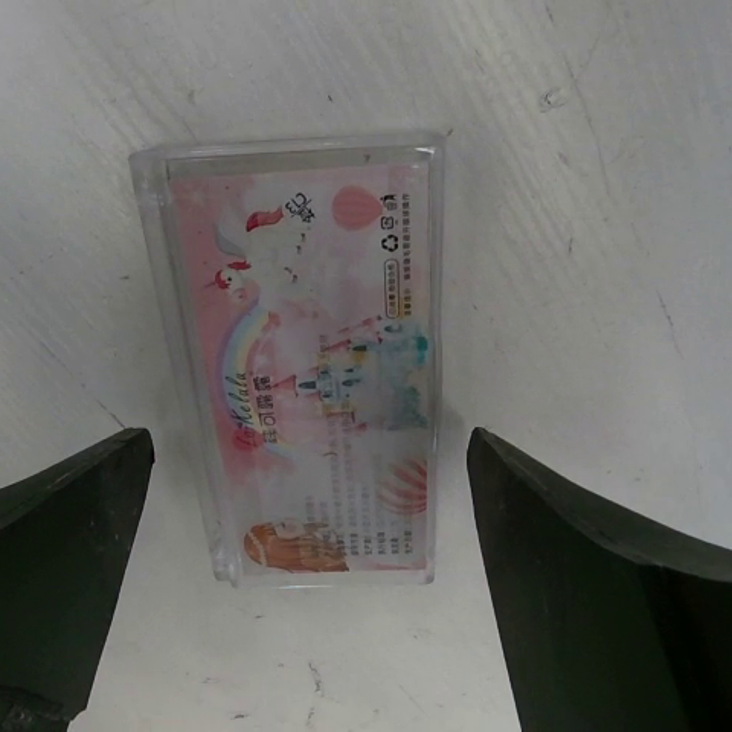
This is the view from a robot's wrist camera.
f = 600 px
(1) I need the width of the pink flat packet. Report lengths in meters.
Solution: 0.066m
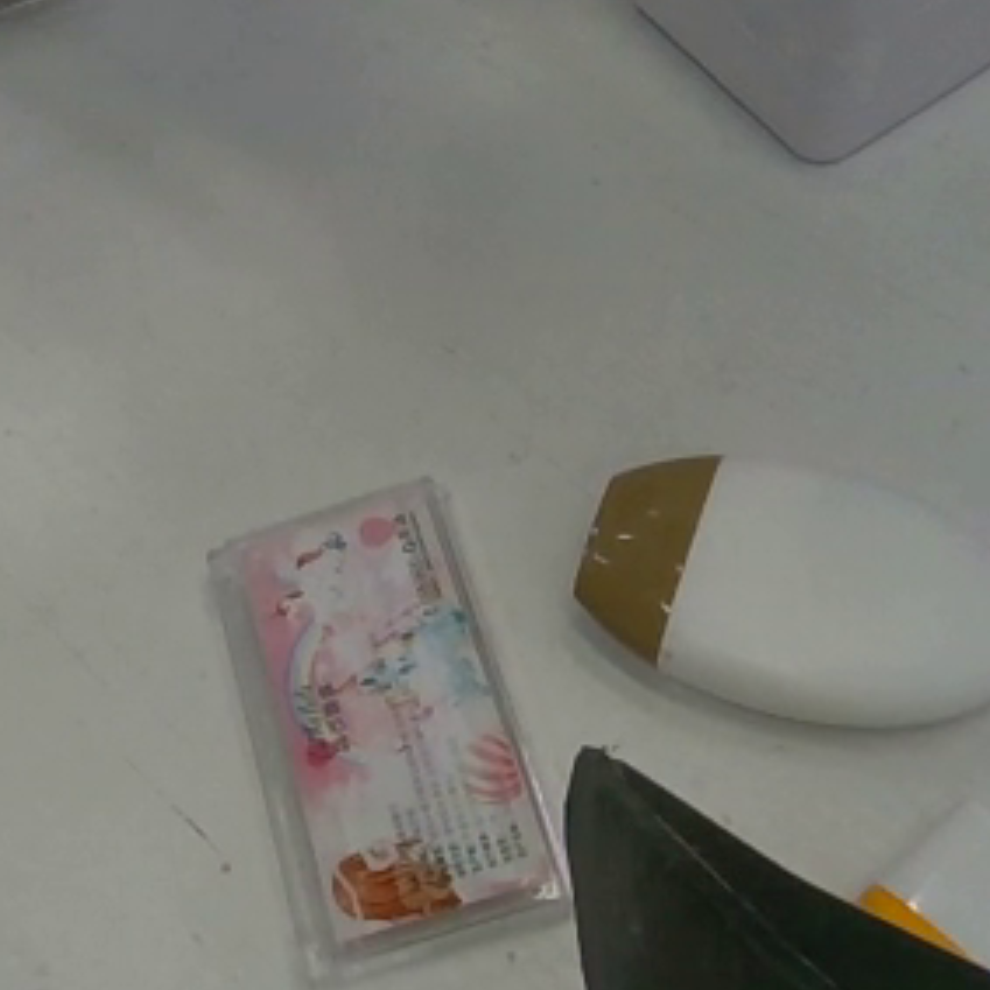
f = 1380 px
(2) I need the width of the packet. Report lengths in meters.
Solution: 0.066m
